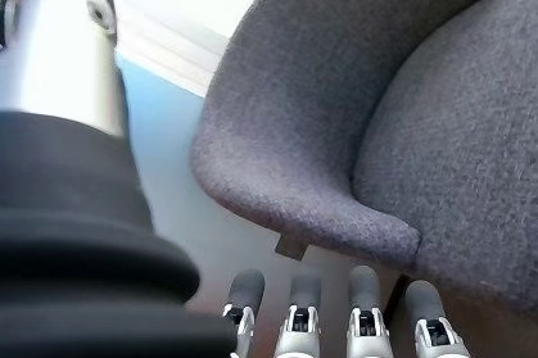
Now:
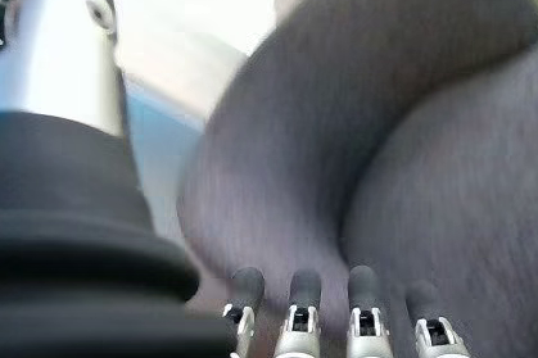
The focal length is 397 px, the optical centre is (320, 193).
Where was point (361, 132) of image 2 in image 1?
[360, 86]
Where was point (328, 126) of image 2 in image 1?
[327, 83]
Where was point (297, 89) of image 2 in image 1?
[294, 49]
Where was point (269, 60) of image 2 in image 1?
[263, 24]
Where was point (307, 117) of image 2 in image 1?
[306, 76]
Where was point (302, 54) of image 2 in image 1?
[295, 14]
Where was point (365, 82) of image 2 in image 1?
[359, 36]
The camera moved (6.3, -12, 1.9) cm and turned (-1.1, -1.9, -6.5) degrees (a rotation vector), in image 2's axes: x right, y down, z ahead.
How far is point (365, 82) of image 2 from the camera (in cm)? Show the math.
In image 1: (359, 36)
Lens distortion: small
Without the rotation = (359, 36) rotated by (1.1, 1.9, 6.5) degrees = (391, 33)
Shift in y = 33 - 82 = -49 px
Pixels from centre = 33 - 193 = -160 px
Depth = (focal length · move down - pixels from centre · move ahead) / shift = (397 · (-12) - (-160) · 1.9) / (-49) = (-4764 - (-304)) / (-49) = -4460 / (-49) = 91.0 cm
